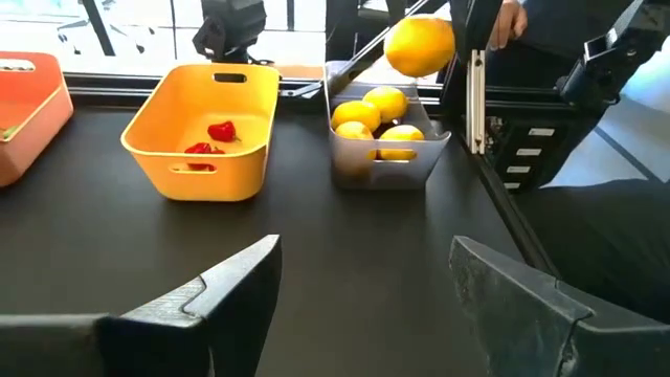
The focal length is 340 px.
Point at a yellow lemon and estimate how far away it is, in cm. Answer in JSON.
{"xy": [387, 97], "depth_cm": 47.3}
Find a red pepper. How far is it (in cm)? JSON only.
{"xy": [222, 131], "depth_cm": 44.8}
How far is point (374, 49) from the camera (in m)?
0.481
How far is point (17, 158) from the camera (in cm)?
37.2
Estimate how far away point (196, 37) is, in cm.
46.8
